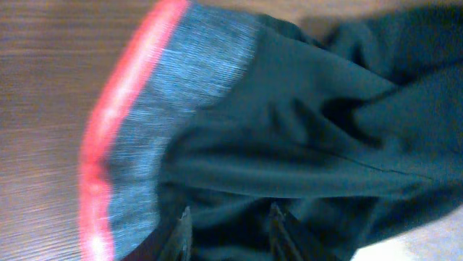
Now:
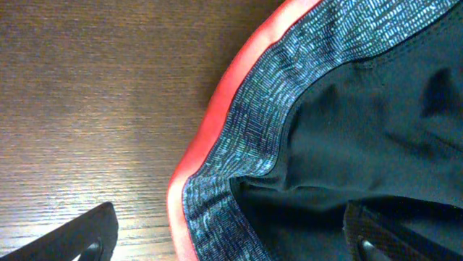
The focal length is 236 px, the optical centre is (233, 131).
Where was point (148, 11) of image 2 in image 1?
[55, 81]
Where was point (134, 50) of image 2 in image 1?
[44, 115]
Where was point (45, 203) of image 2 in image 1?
out of view
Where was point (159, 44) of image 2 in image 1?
[68, 107]
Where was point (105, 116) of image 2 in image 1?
[18, 179]
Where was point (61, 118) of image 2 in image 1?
out of view
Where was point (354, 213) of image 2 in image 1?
on the gripper
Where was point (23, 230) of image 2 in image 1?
out of view
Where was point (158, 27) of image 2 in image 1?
[65, 93]
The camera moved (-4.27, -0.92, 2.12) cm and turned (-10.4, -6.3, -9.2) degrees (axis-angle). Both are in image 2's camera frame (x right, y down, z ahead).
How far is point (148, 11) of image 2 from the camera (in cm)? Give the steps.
Same point in image 1: (55, 81)
Lens distortion: small
With the camera's turn undone = (55, 81) rotated by (10.4, 6.3, 9.2) degrees = (96, 13)
Disparity in x = 96 - 148 = -52 px
Pixels from centre = 96 - 233 = -137 px
Depth = (focal length × move right - pixels from centre × move ahead) / disparity = (236 × (-4.27) - (-137) × 2.12) / (-52) = (-1007.72 - (-290.44)) / (-52) = -717.28 / (-52) = 13.8 cm
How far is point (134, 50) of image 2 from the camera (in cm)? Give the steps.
Same point in image 1: (44, 115)
Lens distortion: small
With the camera's turn undone = (44, 115) rotated by (10.4, 6.3, 9.2) degrees = (85, 47)
Disparity in x = 85 - 134 = -49 px
Pixels from centre = 85 - 233 = -148 px
Depth = (focal length × move right - pixels from centre × move ahead) / disparity = (236 × (-4.27) - (-148) × 2.12) / (-49) = (-1007.72 - (-313.76)) / (-49) = -693.96 / (-49) = 14.2 cm
